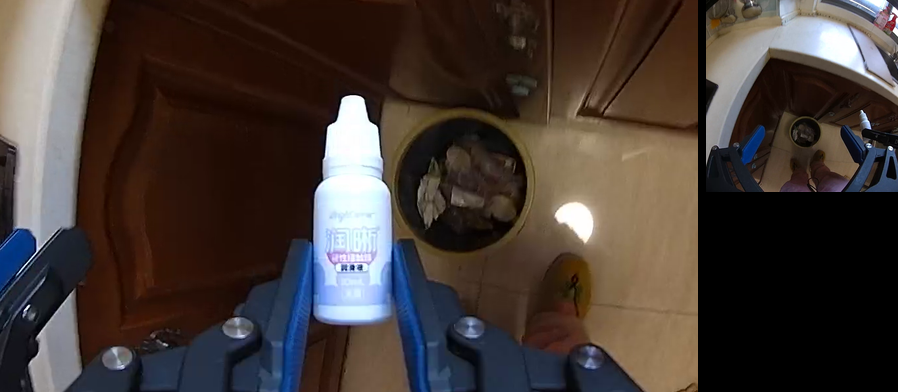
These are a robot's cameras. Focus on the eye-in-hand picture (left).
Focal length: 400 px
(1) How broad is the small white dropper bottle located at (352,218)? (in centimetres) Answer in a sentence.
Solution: My estimate is 2.4 centimeters.
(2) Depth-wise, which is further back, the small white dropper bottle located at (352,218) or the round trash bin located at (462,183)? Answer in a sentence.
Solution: The round trash bin lies farther out.
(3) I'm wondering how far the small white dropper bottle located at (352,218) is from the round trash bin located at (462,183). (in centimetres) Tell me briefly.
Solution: 65.3 centimeters
